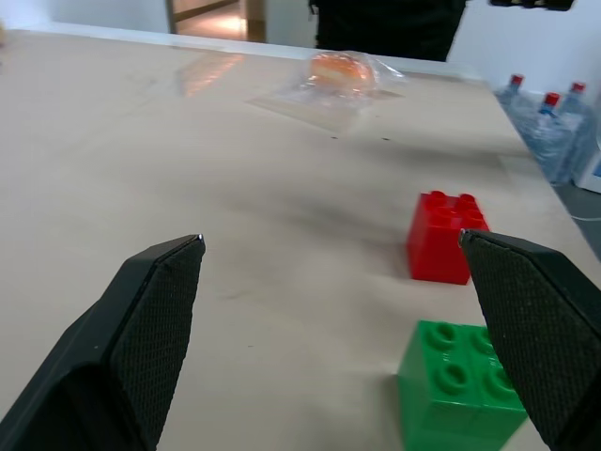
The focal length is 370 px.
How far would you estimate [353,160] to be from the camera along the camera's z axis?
0.310 m

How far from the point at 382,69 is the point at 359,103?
0.612 feet

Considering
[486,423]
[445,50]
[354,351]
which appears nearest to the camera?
[486,423]

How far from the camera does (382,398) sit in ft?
0.478

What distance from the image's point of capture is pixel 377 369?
155 mm

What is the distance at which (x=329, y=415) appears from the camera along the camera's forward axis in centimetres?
13.9

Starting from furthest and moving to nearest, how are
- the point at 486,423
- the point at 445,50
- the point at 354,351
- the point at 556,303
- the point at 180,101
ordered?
the point at 445,50
the point at 180,101
the point at 354,351
the point at 486,423
the point at 556,303

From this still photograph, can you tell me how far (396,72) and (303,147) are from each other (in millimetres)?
313

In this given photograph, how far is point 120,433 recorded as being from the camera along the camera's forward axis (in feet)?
0.197

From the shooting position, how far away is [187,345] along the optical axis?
0.085 meters

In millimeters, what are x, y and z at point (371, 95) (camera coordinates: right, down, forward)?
(88, -158, 450)

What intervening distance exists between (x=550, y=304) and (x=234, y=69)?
0.511 metres

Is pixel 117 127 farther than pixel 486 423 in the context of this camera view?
Yes

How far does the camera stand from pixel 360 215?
24.4 centimetres

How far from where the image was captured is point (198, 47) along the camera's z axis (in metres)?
0.606

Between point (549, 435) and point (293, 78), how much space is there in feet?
1.582

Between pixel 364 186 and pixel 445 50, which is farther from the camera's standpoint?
pixel 445 50

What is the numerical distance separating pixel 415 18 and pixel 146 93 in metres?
0.649

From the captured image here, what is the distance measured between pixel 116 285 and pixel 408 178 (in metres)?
0.257

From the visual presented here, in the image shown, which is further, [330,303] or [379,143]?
[379,143]

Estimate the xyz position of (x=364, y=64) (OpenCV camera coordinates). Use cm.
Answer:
(7.6, -18.6, 42.6)

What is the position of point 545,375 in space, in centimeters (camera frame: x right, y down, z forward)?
(4.6, 2.8, 6.7)

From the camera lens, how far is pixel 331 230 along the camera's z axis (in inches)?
9.07
